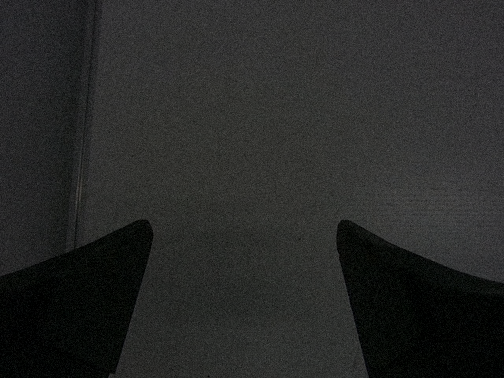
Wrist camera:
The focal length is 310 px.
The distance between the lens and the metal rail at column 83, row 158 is 0.314 m.
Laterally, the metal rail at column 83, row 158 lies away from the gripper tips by 0.170 m to the left.
